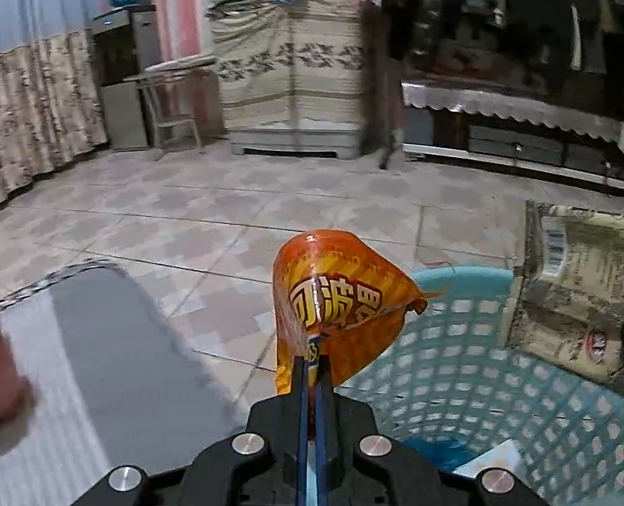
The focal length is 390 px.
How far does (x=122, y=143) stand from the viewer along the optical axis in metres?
2.497

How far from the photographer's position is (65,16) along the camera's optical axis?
6.295 ft

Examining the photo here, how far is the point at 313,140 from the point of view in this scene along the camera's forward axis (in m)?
1.932

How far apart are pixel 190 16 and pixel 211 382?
2656mm

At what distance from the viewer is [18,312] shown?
29.0 cm

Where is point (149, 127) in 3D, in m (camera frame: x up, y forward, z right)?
(0.857, 2.400, -1.093)

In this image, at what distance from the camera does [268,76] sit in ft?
5.908

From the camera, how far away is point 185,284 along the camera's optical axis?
1.133 meters

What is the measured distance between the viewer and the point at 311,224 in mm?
1395

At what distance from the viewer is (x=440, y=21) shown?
4.523ft

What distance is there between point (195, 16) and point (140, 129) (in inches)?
33.59

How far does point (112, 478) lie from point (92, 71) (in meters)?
3.008

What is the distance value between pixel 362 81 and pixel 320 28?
0.332 m

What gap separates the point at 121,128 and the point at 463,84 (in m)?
2.195

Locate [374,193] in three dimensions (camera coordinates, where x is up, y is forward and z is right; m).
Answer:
(0.249, 1.600, 0.257)

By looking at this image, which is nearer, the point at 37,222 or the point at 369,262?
the point at 369,262

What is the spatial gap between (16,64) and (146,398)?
264.3cm

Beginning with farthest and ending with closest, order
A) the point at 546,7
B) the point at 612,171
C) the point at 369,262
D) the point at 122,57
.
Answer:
the point at 122,57 → the point at 612,171 → the point at 546,7 → the point at 369,262

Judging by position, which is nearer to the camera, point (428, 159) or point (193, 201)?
point (193, 201)

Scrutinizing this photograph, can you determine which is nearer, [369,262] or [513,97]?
[369,262]

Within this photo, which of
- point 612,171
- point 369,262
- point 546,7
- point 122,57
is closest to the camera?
point 369,262

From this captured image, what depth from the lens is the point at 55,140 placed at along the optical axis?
2177 millimetres

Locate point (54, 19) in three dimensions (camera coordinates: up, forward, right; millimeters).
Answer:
(1596, 1849, -1712)
